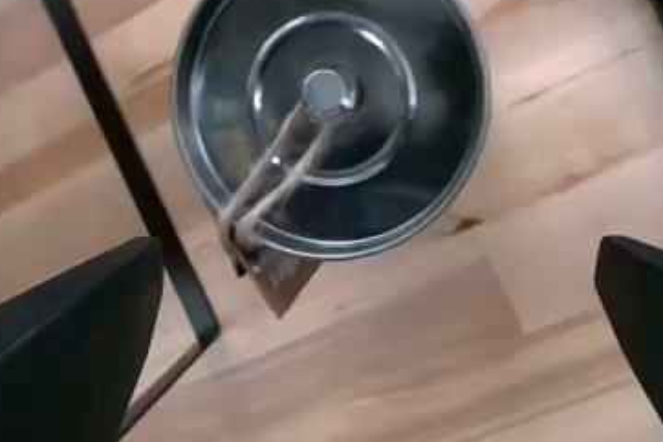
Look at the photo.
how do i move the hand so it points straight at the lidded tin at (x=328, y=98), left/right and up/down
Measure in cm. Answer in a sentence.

Adjust 1.2 centimetres left and 1.9 centimetres up.

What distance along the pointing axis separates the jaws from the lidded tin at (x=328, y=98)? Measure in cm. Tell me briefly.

4.1 centimetres.

